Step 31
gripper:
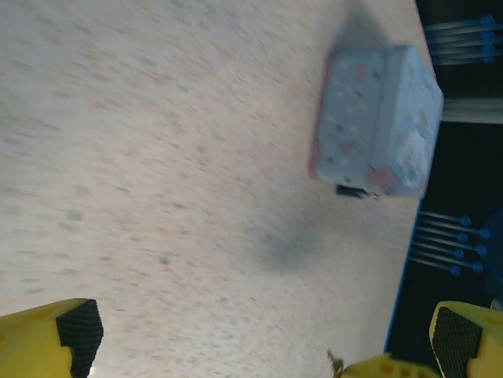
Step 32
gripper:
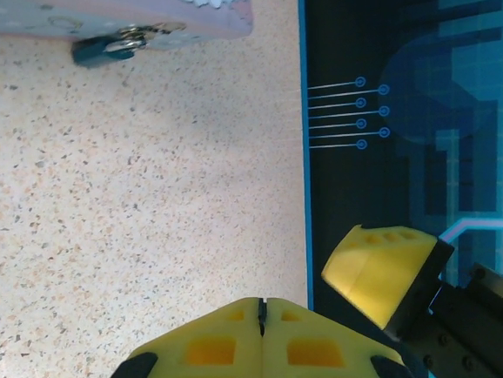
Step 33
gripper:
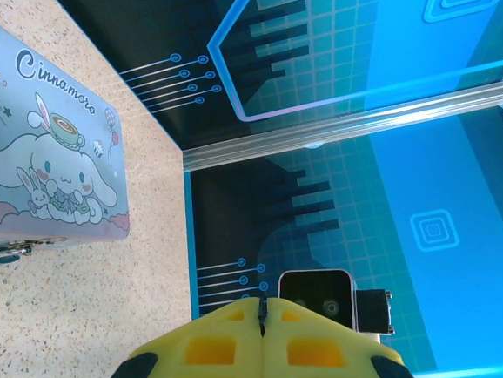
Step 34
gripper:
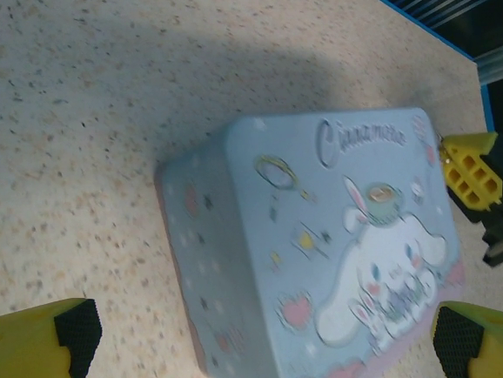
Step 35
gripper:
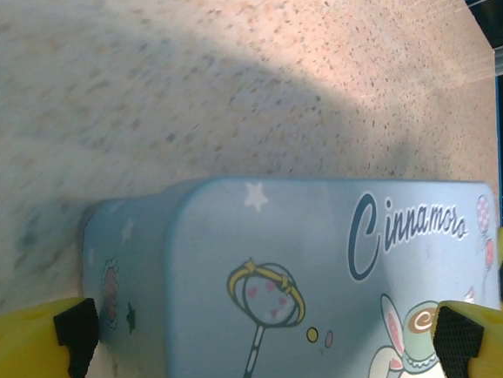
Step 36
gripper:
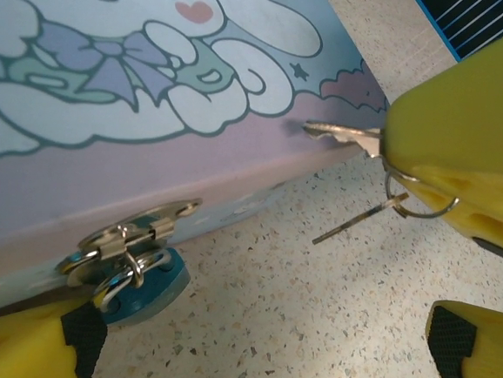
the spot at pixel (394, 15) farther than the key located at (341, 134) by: 32.5 cm
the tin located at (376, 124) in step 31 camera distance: 28.7 cm
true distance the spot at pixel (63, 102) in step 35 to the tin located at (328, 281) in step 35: 10.2 cm
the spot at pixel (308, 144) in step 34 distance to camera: 15.0 cm
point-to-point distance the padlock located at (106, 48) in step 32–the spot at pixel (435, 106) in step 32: 53.4 cm
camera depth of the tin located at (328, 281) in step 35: 8.7 cm
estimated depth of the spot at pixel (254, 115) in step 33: 71.4 cm
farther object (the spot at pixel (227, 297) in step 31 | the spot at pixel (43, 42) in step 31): The spot at pixel (227, 297) in step 31
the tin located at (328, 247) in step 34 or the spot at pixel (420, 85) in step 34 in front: The tin located at (328, 247) in step 34
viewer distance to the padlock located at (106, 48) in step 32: 18.6 cm
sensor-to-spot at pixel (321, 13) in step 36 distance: 10.0 cm
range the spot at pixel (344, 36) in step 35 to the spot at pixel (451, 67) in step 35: 25.2 cm
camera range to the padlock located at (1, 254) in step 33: 22.9 cm
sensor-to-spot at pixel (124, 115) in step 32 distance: 23.3 cm
